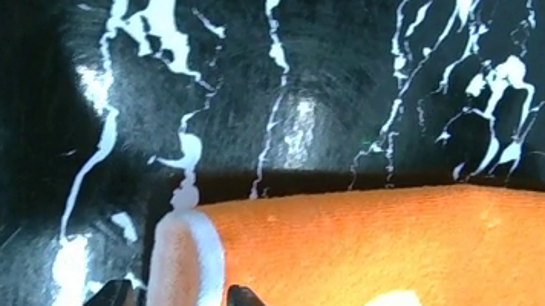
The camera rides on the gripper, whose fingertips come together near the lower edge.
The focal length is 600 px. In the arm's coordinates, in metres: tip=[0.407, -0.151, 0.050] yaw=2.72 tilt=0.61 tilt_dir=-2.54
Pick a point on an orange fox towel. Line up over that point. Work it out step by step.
Orange fox towel: at (469, 292)
Going straight down, the gripper lands at: (137, 242)
Offset right in the picture ~ 0.122 m
Offset up in the picture ~ -0.030 m
Picture right, in the arm's axes = (cos(yaw), sin(yaw)) = (cos(2.72), sin(2.72)) = (-0.912, 0.409)
Picture up, in the arm's axes = (-sin(yaw), cos(yaw)) = (-0.409, -0.912)
Move = offset right * picture right + offset up * picture up = 0.122 * (-0.912, 0.409) + (-0.030) * (-0.409, -0.912) = (-0.099, 0.077) m
Target = tip + move = (0.407, -0.151) + (-0.099, 0.077) = (0.308, -0.074) m
Distance to move = sqrt((-0.099)**2 + 0.077**2) = 0.125 m
Already lined up (within 0.02 m)? 0.125 >= 0.02, so no
